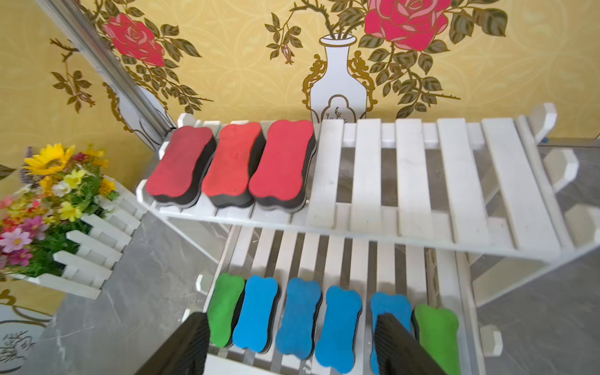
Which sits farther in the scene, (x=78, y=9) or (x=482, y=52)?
(x=78, y=9)

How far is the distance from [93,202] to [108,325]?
0.212m

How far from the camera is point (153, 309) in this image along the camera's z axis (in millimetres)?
435

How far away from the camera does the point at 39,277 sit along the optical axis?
36.9 centimetres

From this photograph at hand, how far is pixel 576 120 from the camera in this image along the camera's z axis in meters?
0.482

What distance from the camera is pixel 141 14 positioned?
1.538 ft

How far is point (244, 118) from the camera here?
640 mm

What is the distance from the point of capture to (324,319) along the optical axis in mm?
254

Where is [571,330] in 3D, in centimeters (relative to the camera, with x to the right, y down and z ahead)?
(35.8, 17.7, 34.8)

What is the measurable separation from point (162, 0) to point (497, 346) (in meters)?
0.652

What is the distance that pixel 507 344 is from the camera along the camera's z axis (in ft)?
1.142

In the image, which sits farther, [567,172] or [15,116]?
[15,116]

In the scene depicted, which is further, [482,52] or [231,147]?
[482,52]

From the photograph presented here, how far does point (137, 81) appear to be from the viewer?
607mm

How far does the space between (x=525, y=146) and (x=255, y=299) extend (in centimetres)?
26.7

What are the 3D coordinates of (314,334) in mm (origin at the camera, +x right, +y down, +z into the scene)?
(15, 144, 263)

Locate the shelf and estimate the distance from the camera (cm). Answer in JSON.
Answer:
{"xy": [460, 185], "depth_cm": 17.1}

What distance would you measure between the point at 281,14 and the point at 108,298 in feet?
1.937
